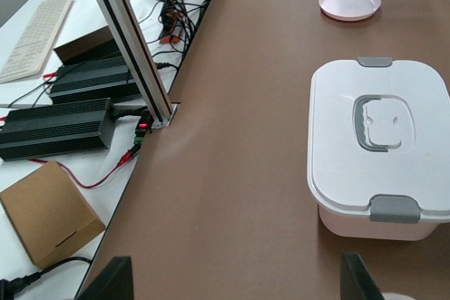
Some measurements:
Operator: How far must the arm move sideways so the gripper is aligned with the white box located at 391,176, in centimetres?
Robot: 20.1 cm to the right
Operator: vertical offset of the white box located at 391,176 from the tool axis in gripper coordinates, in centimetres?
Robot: 3.9 cm down
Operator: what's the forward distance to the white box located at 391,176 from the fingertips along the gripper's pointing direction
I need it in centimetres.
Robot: roughly 34.6 cm
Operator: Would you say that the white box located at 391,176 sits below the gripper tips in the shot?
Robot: no
